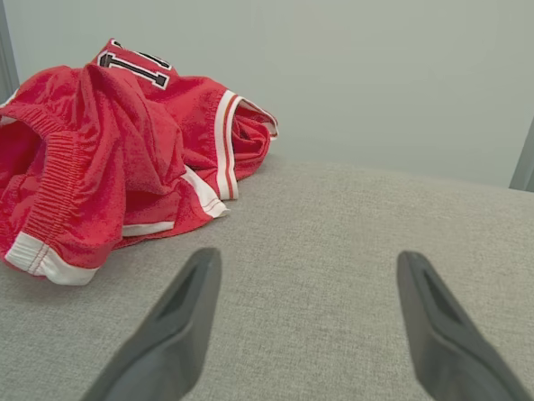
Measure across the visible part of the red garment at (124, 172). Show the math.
Actual span ≈ 13.6 cm
Opposite edges: (74, 67), (157, 239)
Span in pixels = sqrt((157 - 74)^2 + (239 - 67)^2) = 191 px
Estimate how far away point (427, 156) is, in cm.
79.9
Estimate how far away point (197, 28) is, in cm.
75.3
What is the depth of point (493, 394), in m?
0.068
